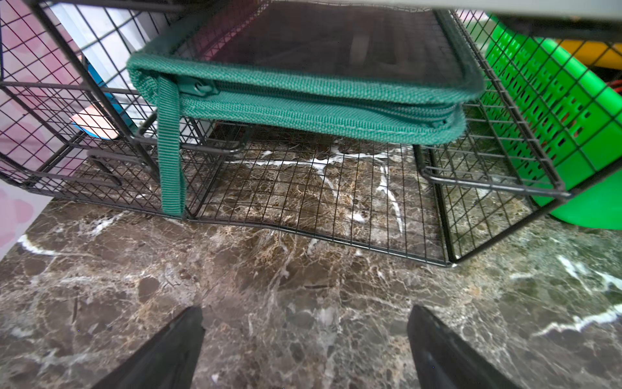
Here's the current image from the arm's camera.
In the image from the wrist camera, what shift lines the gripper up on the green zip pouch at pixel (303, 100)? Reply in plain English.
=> 0.0 centimeters left and 7.7 centimeters up to line up with the green zip pouch at pixel (303, 100).
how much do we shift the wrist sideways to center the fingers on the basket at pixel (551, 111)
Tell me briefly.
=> 18.9 centimeters right.
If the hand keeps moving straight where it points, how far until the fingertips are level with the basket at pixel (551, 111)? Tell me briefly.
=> Roughly 11.2 centimeters.
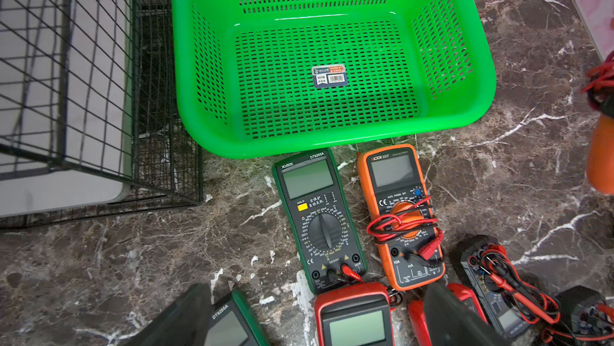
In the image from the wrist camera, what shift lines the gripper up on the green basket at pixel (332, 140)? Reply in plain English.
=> 1.7 centimeters right and 0.1 centimeters up to line up with the green basket at pixel (332, 140).
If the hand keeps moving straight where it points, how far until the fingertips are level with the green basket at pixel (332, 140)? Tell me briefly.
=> Roughly 16.9 centimeters.
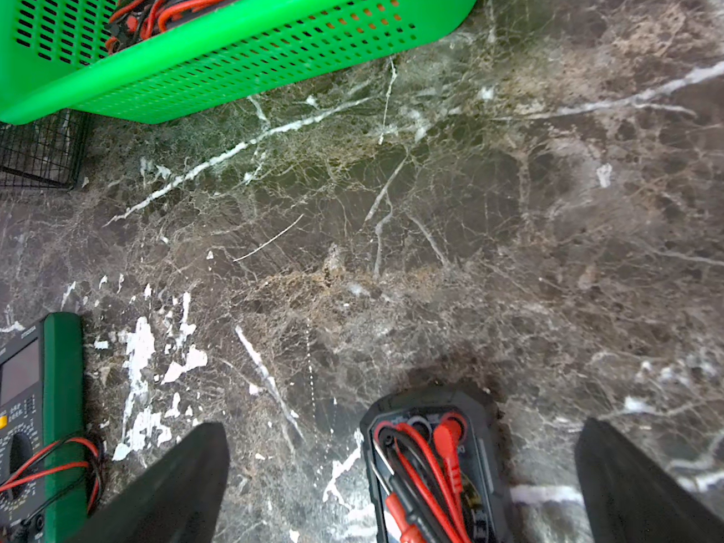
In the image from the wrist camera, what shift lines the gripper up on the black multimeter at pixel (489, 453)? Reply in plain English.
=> 3.8 centimeters right and 6.6 centimeters down to line up with the black multimeter at pixel (489, 453).
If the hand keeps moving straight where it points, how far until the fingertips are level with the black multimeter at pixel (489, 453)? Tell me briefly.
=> Roughly 4.3 centimeters.
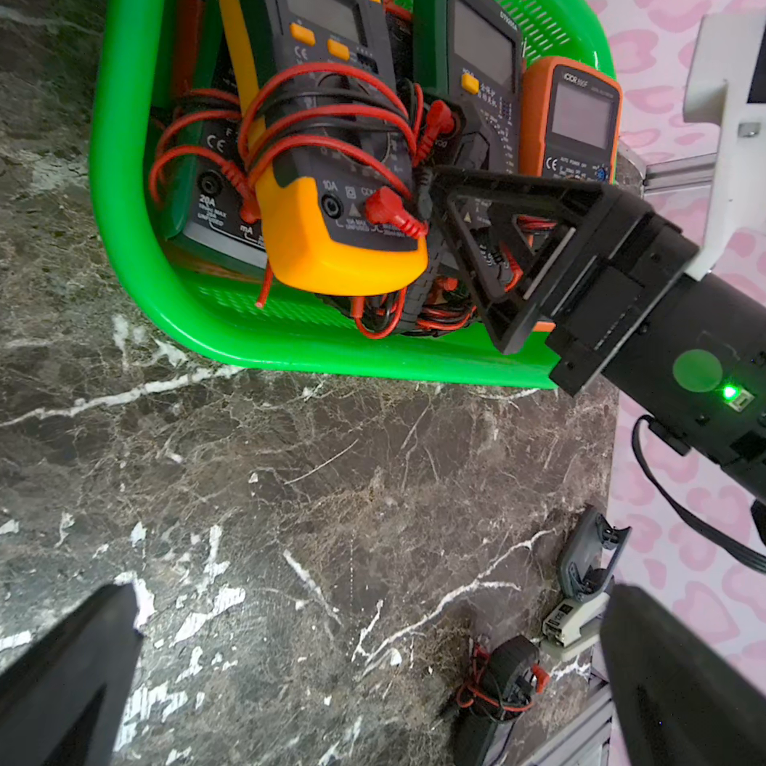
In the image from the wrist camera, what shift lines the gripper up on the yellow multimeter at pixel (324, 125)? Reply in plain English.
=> 1.6 centimeters left and 7.2 centimeters up to line up with the yellow multimeter at pixel (324, 125).
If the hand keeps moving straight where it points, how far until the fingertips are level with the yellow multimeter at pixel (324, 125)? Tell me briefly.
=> Roughly 11.9 centimeters.
